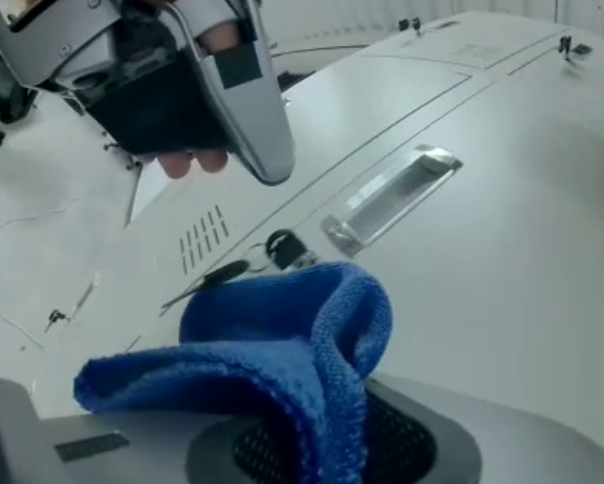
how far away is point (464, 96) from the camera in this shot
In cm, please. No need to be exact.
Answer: About 18 cm
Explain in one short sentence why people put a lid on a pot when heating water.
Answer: A lid keeps the heat in, so the water boils faster.
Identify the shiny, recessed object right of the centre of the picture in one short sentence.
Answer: It is a metal handle set into a light-coloured door.
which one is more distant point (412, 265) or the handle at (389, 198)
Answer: The handle at (389, 198)
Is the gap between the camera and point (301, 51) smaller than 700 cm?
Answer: Yes
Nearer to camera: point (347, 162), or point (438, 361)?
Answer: Point (438, 361)
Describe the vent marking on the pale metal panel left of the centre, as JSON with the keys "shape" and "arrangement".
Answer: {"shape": "short narrow slits", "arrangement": "parallel rows"}
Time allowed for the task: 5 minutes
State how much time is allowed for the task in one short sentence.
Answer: The time allowed for the task is 5 minutes.
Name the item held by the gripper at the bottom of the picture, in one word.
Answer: Cloth
